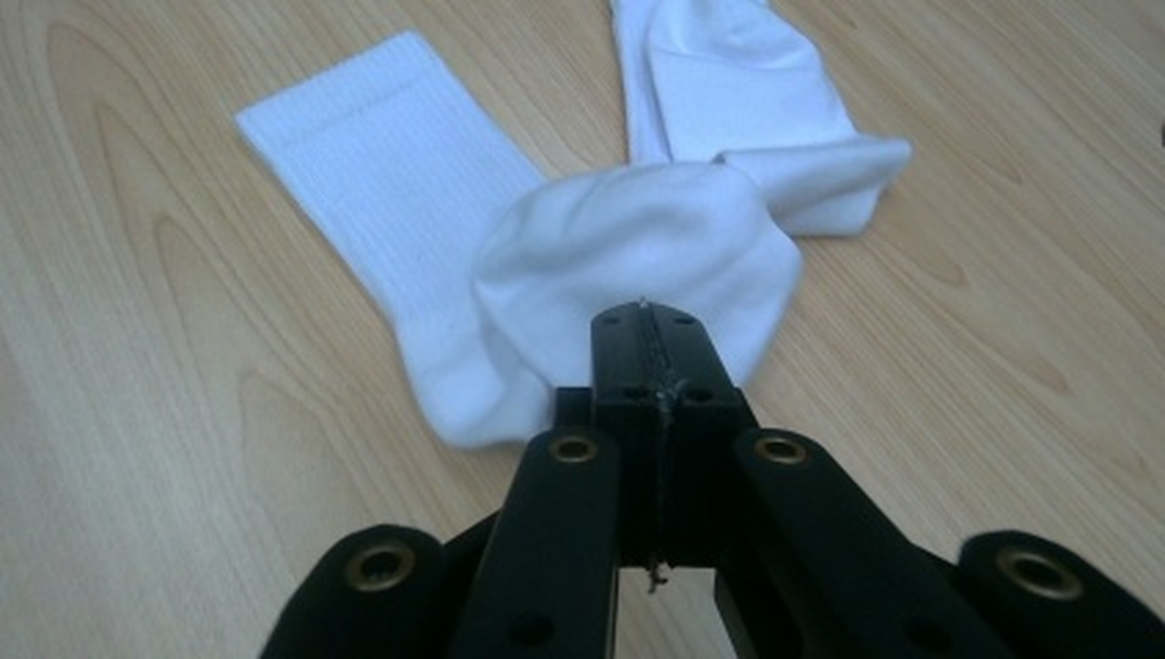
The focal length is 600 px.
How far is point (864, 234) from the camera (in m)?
0.223
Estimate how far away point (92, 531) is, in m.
0.147
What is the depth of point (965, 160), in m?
0.247
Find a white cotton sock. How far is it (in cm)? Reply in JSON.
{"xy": [394, 160], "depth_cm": 20.0}
